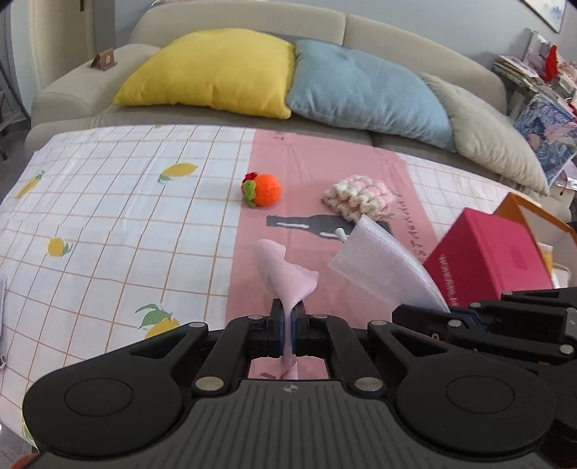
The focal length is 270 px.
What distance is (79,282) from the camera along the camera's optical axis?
0.793 ft

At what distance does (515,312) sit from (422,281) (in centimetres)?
6.4

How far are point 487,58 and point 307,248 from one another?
168.7 centimetres

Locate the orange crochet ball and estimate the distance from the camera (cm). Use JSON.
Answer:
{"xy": [265, 189], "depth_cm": 33.5}

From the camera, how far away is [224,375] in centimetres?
6.2

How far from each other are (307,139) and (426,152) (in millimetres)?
312

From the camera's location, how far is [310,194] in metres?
0.387

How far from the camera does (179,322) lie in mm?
239

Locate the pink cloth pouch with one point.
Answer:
(285, 278)

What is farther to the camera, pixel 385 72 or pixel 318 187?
pixel 385 72

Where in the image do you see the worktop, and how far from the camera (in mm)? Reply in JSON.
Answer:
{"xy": [118, 230], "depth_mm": 298}

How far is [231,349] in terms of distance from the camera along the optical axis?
0.251 ft

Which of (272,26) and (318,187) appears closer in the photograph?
(318,187)

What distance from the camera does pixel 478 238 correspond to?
20.6cm

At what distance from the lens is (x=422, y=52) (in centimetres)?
93.4

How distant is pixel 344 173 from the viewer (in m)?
0.434

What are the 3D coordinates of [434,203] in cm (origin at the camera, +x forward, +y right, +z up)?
(43.0, 26.0, 5.7)

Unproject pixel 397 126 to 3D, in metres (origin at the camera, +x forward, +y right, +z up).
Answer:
(0.536, 0.242, 0.241)

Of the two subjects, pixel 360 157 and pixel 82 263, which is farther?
pixel 360 157

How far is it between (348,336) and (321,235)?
0.254m
